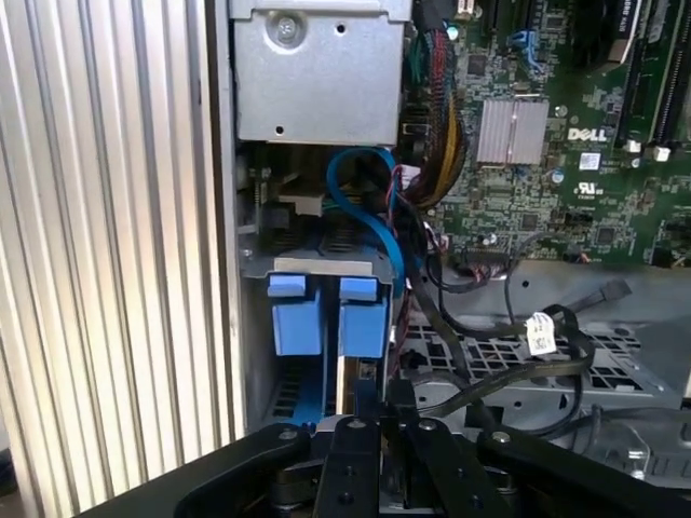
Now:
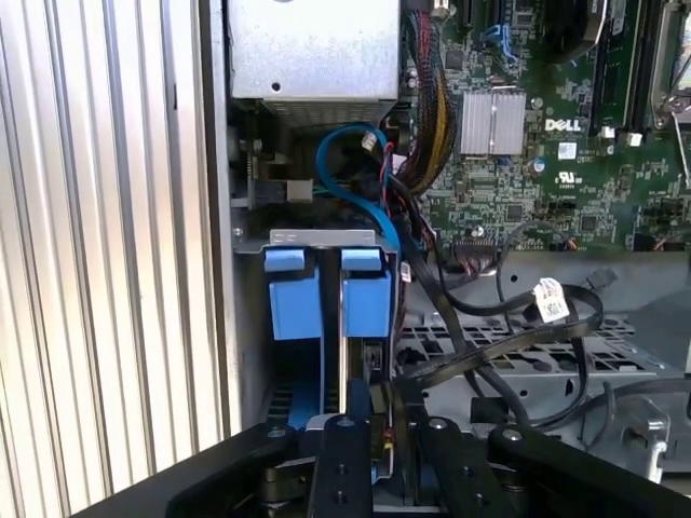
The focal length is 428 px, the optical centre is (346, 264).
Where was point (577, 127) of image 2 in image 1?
[602, 137]
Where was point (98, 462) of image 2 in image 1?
[131, 424]
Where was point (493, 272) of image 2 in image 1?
[504, 277]
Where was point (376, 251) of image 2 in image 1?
[373, 281]
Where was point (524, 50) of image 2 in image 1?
[552, 55]
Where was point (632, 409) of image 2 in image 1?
[618, 434]
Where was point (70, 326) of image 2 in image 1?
[105, 305]
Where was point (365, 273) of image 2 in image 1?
[361, 301]
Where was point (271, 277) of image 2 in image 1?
[274, 301]
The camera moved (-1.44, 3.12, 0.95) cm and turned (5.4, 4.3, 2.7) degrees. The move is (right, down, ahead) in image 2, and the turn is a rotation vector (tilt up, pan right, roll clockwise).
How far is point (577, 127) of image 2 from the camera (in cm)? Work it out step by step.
Same point in image 1: (602, 137)
Lens distortion: small
Corrected for the turn = (602, 137) rotated by (-5.4, -4.3, -2.7) degrees = (550, 174)
Parallax in y = 174 - 127 = 47 px
Pixels from centre = 174 - 264 = -90 px
Depth = (focal length × move down - pixels from centre × move ahead) / parallax = (428 × 3.12 - (-90) × 0.95) / 47 = (1335.36 - (-85.5)) / 47 = 1420.86 / 47 = 30.2 cm
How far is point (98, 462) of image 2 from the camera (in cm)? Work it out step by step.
Same point in image 1: (131, 424)
Lens distortion: small
Corrected for the turn = (131, 424) rotated by (-5.4, -4.3, -2.7) degrees = (88, 492)
Parallax in y = 492 - 462 = 30 px
Pixels from centre = 492 - 264 = 228 px
Depth = (focal length × move down - pixels from centre × move ahead) / parallax = (428 × 3.12 - 228 × 0.95) / 30 = (1335.36 - 216.6) / 30 = 1118.76 / 30 = 37.3 cm
